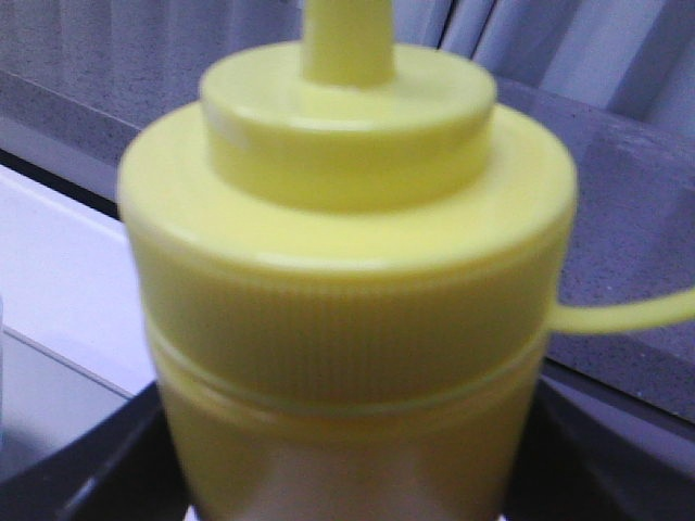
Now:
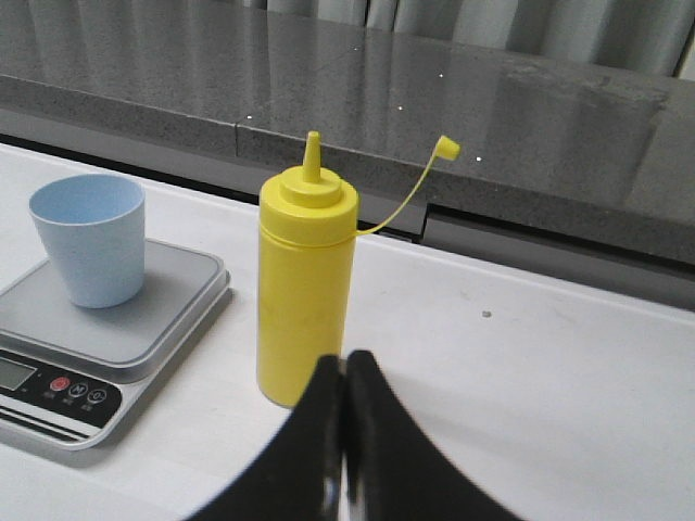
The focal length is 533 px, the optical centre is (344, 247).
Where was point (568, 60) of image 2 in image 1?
[684, 135]
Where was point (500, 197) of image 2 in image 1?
[647, 368]
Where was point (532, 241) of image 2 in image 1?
[676, 437]
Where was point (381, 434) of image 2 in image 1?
on the gripper
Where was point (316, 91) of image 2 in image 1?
hidden
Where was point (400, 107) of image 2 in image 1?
hidden
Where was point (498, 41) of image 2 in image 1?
[599, 97]
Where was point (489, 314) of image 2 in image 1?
out of view
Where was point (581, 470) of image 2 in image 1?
out of view
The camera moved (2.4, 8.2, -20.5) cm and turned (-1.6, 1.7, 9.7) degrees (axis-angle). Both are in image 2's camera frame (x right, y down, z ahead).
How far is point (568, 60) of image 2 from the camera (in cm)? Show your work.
Same point in image 1: (684, 135)
Lens distortion: small
With the camera's turn undone = (684, 135) rotated by (1.6, -1.7, -9.7) degrees = (640, 68)
Disparity in x = 640 − 568 = 72 px
Pixels from centre = 640 − 344 = 296 px
Depth = (focal length × move right − pixels from centre × move ahead) / disparity = (533 × 2.4 − 296 × (-20.5)) / 72 = (1279.2 − (-6068)) / 72 = 7347.2 / 72 = 102.0 cm
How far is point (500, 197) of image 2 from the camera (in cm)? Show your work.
Same point in image 1: (647, 368)
Lens distortion: small
With the camera's turn undone = (647, 368) rotated by (1.6, -1.7, -9.7) degrees = (640, 300)
Disparity in x = 640 − 500 = 140 px
Pixels from centre = 640 − 344 = 296 px
Depth = (focal length × move right − pixels from centre × move ahead) / disparity = (533 × 2.4 − 296 × (-20.5)) / 140 = (1279.2 − (-6068)) / 140 = 7347.2 / 140 = 52.5 cm
